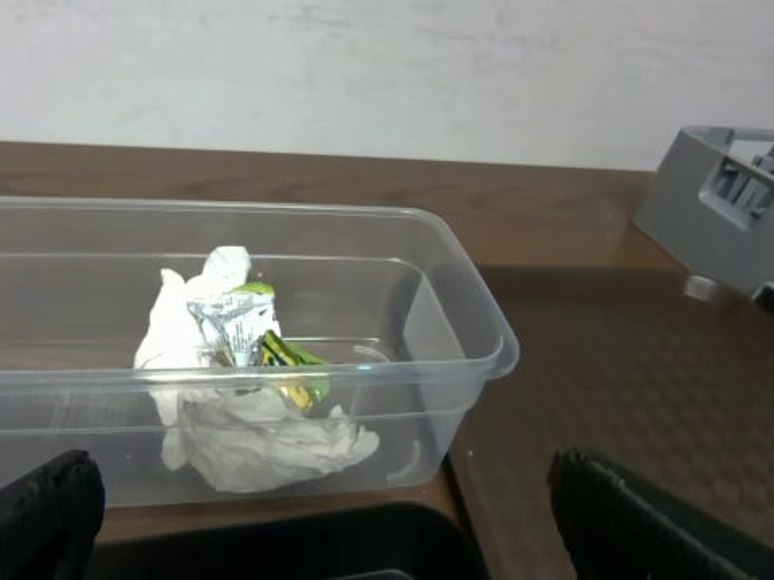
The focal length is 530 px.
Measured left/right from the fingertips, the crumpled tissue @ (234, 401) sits 3.5 cm to the left.
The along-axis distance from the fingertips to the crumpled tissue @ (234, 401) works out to 9.9 cm.
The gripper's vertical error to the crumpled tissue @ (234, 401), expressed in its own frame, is 6.0 cm down.
